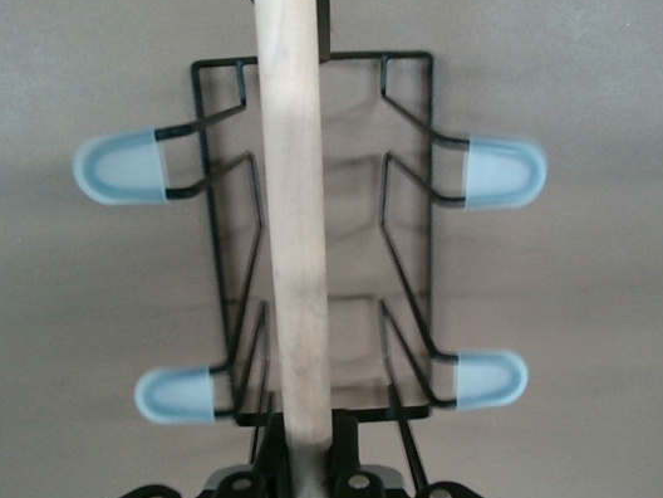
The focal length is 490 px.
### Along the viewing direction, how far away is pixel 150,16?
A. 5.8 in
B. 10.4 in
B

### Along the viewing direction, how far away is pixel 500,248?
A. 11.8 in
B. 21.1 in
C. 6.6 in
A

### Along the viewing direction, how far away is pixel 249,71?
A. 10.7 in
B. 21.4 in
A

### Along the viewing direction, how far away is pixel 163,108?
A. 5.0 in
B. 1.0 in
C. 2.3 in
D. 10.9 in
D

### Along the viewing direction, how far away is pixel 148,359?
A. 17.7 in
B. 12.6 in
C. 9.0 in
B

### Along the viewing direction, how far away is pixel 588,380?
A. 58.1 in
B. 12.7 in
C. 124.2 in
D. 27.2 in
B

